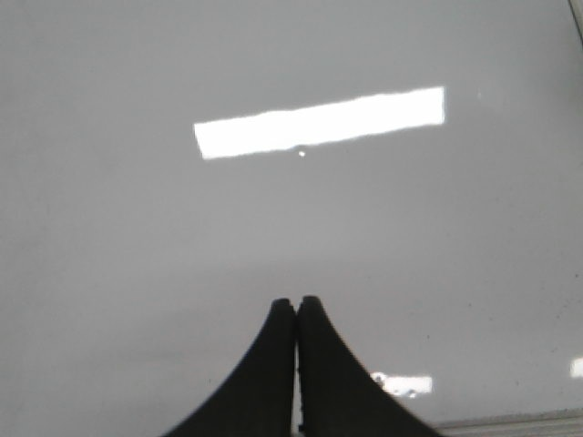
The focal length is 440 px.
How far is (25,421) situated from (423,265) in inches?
7.78

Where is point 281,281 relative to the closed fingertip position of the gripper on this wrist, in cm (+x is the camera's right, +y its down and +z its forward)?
(-0.8, 0.4, 10.2)

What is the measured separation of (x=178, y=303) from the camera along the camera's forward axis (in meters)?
0.218

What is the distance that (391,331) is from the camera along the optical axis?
0.210 meters

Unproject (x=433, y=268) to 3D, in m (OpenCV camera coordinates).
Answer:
(0.067, 0.029, 0.218)

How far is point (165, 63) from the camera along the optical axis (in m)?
0.259

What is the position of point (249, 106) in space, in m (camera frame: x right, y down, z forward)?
(-0.026, -0.058, 0.249)

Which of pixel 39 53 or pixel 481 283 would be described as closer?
pixel 481 283

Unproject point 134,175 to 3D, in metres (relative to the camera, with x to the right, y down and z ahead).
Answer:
(-0.086, -0.018, 0.239)

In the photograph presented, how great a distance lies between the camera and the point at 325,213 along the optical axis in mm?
228

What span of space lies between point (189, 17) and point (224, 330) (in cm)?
18.3

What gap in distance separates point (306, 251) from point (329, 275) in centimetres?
1.6

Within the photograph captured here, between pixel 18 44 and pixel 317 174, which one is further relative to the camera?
pixel 18 44

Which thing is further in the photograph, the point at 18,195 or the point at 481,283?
the point at 18,195

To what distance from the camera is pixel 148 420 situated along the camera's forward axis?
0.659ft

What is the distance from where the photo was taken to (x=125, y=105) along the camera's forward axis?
0.252 metres

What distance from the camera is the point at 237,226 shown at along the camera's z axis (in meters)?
0.228

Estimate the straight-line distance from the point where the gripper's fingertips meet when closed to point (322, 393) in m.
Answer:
0.046

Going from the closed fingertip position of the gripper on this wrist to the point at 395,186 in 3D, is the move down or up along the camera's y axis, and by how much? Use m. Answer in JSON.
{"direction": "up", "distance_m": 0.044}

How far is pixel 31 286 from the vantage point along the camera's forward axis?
0.223 meters

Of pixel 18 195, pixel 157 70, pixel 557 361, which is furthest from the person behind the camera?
pixel 157 70

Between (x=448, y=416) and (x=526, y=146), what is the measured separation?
14.0 cm

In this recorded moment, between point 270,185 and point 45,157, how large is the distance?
0.404 ft

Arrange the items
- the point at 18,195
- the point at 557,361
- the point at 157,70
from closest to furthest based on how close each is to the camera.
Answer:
the point at 557,361 < the point at 18,195 < the point at 157,70

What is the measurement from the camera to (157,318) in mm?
216

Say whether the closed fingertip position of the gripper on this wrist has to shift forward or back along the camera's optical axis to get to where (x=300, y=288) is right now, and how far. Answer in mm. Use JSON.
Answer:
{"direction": "forward", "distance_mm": 100}

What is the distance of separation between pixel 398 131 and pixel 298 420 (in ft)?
0.592
